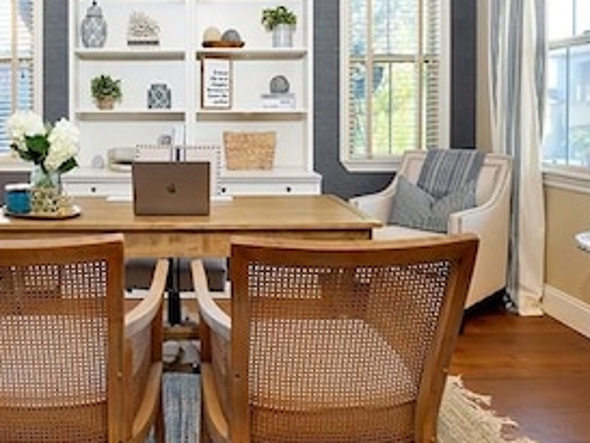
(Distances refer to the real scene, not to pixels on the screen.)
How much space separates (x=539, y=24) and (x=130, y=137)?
8.93 ft

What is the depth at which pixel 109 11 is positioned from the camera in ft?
14.5

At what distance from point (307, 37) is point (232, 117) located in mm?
772

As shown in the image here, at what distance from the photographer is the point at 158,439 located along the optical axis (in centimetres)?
229

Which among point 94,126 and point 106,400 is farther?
point 94,126

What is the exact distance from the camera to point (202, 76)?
4409mm

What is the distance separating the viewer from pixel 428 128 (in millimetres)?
4913

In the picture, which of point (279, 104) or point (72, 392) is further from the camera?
point (279, 104)

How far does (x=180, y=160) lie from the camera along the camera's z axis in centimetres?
266

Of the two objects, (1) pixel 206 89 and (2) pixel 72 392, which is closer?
(2) pixel 72 392

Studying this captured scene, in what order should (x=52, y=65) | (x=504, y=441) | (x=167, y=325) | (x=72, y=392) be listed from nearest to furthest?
1. (x=72, y=392)
2. (x=504, y=441)
3. (x=167, y=325)
4. (x=52, y=65)

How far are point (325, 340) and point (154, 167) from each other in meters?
1.28

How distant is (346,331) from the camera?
154 centimetres

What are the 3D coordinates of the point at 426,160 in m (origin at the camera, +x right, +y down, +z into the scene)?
(0.85, -0.43, 4.56)

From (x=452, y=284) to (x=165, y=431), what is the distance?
1319mm

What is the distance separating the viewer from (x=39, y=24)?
4.25m

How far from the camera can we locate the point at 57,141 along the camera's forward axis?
2.37 meters

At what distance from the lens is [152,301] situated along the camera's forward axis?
172cm

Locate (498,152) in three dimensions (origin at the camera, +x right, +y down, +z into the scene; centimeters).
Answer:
(125, -46, 438)

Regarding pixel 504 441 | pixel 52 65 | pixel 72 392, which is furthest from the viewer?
pixel 52 65

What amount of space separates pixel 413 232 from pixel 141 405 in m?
2.62

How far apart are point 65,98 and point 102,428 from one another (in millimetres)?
3329

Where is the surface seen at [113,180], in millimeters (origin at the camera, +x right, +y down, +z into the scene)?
(-1206, -270, 4177)
